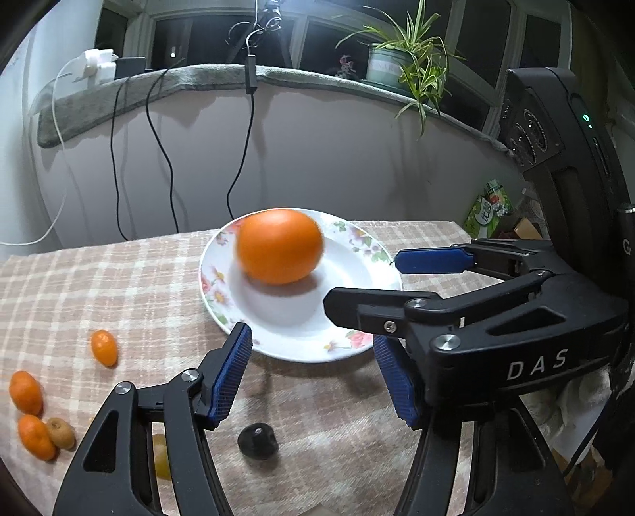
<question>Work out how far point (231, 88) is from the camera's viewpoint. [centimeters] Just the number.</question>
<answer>29.1</answer>
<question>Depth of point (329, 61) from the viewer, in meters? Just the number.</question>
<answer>0.825</answer>
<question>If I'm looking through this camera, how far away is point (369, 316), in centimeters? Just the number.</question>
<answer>9.0</answer>
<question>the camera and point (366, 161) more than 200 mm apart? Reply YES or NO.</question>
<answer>YES</answer>
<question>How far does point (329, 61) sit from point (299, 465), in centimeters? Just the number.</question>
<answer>126.7</answer>
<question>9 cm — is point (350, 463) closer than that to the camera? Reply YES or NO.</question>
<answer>NO</answer>
